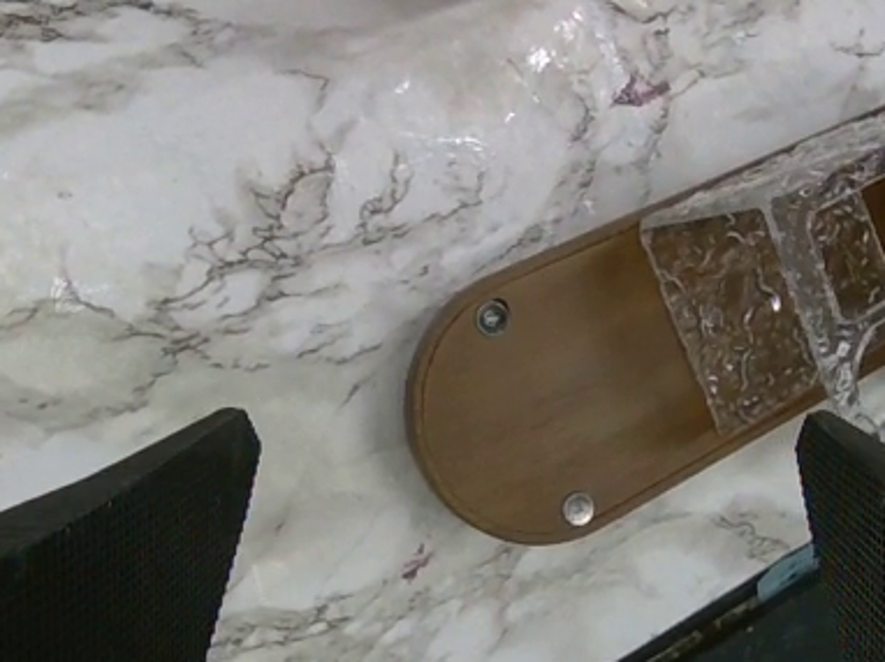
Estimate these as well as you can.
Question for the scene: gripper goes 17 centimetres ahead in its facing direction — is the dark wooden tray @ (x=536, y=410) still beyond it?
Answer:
no
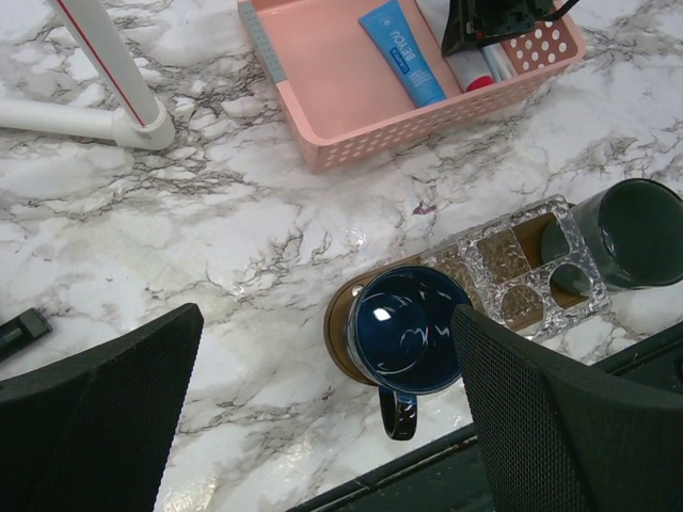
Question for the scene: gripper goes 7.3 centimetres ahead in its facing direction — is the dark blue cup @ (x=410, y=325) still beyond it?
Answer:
yes
